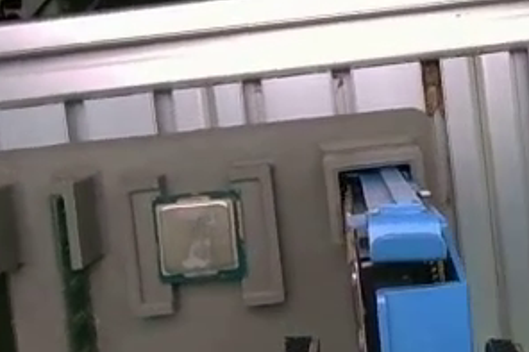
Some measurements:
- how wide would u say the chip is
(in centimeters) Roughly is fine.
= 4
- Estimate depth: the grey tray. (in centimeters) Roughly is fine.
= 30
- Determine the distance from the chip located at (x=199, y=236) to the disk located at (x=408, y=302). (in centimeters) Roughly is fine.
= 16
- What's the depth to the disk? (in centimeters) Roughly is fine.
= 16
